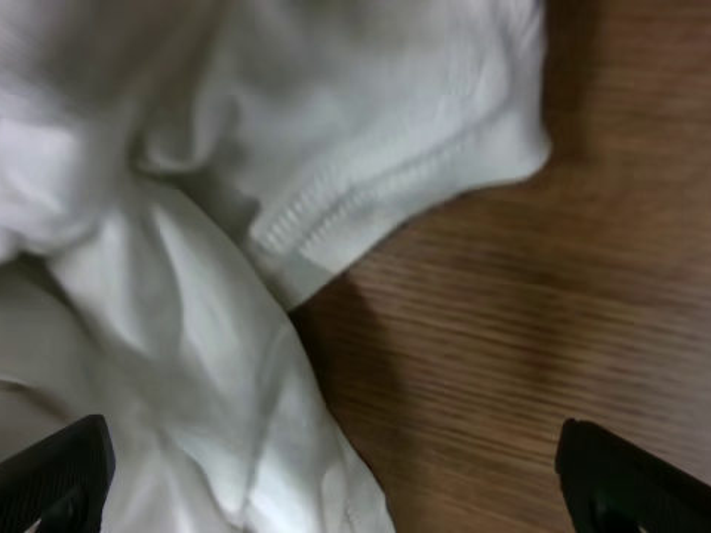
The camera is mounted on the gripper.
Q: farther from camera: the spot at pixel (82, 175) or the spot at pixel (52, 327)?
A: The spot at pixel (52, 327)
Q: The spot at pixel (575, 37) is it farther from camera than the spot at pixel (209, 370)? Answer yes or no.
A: No
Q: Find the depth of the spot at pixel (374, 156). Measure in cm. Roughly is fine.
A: 9 centimeters
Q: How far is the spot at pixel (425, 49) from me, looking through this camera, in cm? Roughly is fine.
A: 8 centimeters
